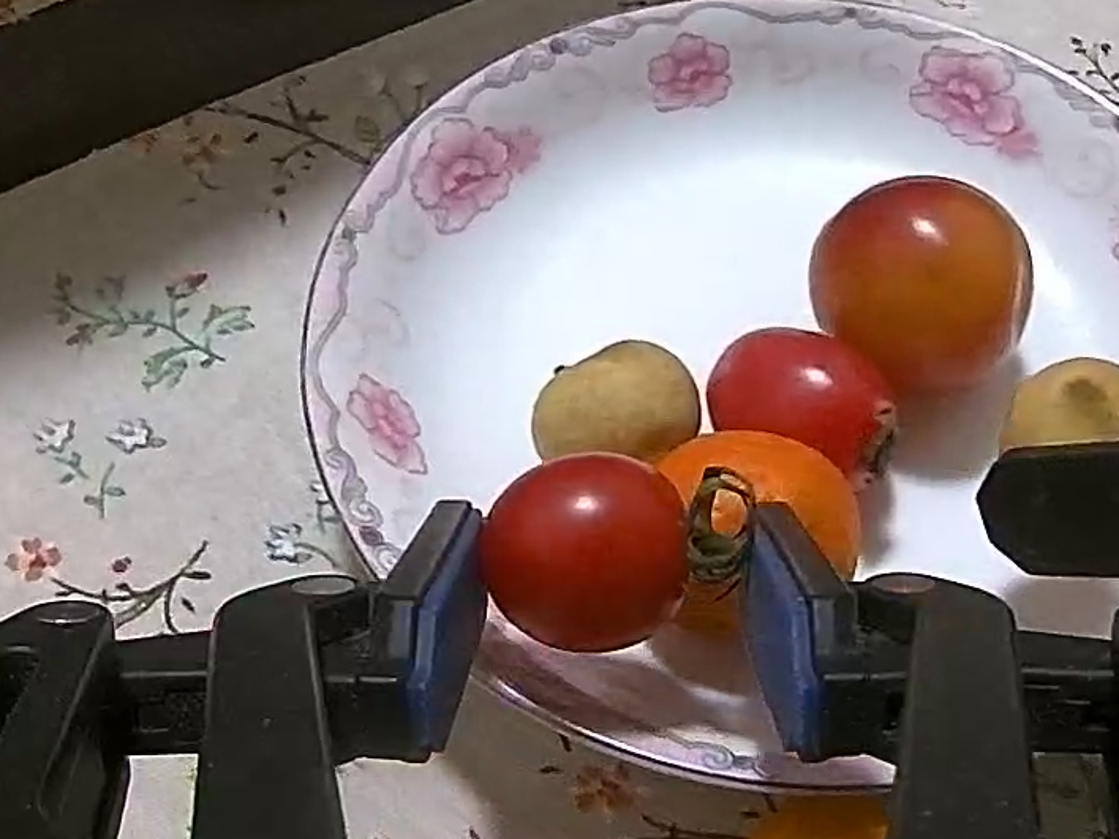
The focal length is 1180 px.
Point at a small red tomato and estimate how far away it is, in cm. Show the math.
Pixel: (798, 386)
Opposite edges: (716, 362), (894, 426)
Apparent span = sqrt((894 - 716)^2 + (426 - 362)^2) = 189 px
Actual span: about 3.2 cm
Depth = focal length * actual span / apparent span = 1180 * 3.2 / 189 = 20.0 cm
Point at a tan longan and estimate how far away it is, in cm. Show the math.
Pixel: (610, 408)
Opposite edges: (537, 398), (701, 403)
Apparent span = sqrt((701 - 537)^2 + (403 - 398)^2) = 164 px
Actual span: about 2.8 cm
Depth = focal length * actual span / apparent span = 1180 * 2.8 / 164 = 20.1 cm
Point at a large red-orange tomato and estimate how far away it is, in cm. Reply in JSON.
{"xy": [922, 280], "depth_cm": 20.4}
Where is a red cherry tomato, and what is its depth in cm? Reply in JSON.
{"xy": [583, 549], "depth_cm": 14.4}
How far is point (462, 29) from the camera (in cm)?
29.7
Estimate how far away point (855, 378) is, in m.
0.195
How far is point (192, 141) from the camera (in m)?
0.278
